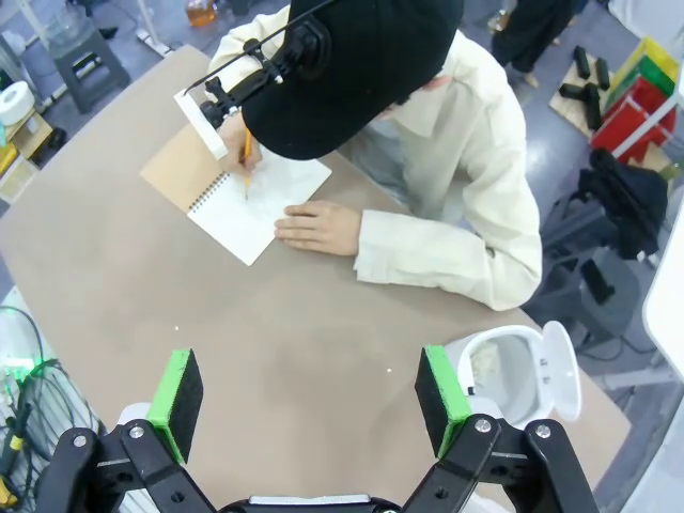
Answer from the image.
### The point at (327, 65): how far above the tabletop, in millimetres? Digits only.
298

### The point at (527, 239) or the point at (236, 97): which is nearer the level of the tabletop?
point at (527, 239)

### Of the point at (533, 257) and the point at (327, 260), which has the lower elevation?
point at (327, 260)

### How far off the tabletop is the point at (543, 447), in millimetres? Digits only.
482

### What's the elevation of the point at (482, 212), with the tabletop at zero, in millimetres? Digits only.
90

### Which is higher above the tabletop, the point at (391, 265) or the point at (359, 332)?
point at (391, 265)

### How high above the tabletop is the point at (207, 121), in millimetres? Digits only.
282

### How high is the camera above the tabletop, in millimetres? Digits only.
569

